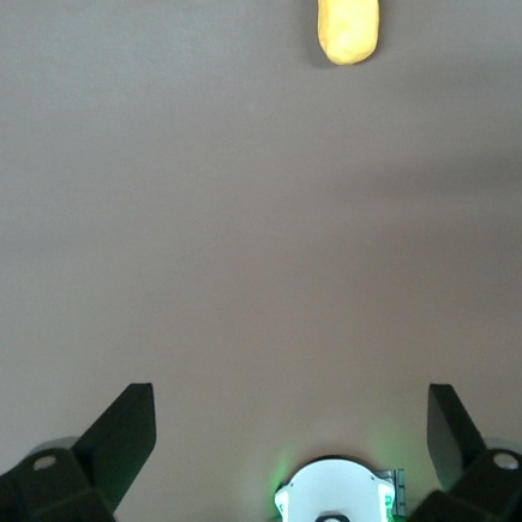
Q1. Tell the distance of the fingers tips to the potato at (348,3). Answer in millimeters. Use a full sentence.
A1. The separation between the fingertips and the potato at (348,3) measures 383 millimeters.

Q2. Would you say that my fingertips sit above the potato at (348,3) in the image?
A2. No.

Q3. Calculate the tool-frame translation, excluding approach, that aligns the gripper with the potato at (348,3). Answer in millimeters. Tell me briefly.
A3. Shift 34 millimeters right and 255 millimeters up.

